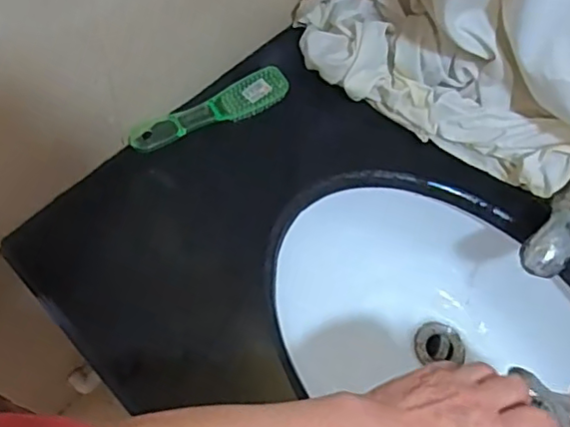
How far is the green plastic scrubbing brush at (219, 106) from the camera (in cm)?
66.8
